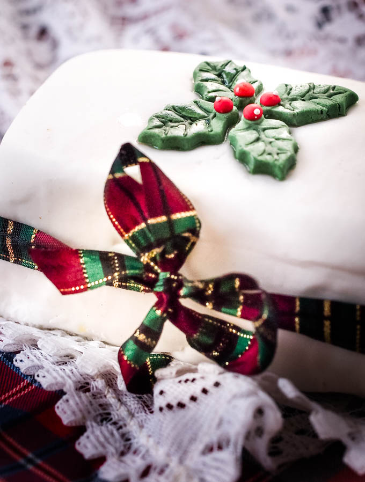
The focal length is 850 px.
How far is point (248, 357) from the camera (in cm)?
28.9
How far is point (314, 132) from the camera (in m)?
0.315
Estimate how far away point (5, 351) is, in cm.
32.6
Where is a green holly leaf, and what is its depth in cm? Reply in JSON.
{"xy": [187, 126], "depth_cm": 31.4}
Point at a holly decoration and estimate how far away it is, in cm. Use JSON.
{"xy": [255, 121], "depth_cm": 30.9}
